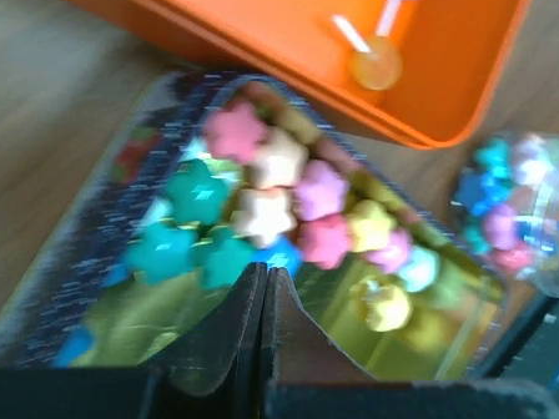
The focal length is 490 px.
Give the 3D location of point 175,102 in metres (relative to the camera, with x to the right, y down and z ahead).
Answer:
(-0.030, -0.031, 0.142)

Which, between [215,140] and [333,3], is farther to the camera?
[333,3]

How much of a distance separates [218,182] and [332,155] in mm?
41

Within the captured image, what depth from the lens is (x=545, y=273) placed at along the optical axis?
24.3 cm

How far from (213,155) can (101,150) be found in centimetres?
3.7

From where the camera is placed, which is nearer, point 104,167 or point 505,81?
point 104,167

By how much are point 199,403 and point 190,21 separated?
99mm

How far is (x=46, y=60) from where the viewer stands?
14.9 centimetres

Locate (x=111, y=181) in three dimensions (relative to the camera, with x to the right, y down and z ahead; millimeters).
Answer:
(-52, -9, 153)

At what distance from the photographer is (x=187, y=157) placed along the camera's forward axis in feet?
0.55

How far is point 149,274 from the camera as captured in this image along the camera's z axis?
0.17m

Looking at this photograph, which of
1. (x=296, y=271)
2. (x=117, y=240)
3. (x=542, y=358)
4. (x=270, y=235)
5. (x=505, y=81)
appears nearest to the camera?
(x=117, y=240)

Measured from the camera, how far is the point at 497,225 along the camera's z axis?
24.2 centimetres

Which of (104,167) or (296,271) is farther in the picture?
(296,271)

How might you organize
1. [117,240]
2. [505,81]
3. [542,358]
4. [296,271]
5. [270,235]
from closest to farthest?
[117,240]
[270,235]
[296,271]
[505,81]
[542,358]

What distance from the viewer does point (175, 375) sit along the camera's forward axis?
0.07 meters

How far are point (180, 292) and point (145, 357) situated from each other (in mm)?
28

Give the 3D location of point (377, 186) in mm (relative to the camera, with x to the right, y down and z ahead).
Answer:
(37, -9, 181)

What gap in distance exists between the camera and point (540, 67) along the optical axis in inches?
10.94

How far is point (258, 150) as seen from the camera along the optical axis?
17.4cm

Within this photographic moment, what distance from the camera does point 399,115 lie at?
196mm

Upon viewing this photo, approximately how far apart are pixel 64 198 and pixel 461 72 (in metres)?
0.15

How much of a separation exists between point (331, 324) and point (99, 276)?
0.13m
